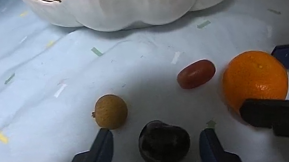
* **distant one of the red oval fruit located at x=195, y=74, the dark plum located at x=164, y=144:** red oval fruit
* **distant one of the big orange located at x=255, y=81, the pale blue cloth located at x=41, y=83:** pale blue cloth
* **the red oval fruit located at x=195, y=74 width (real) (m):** 0.017
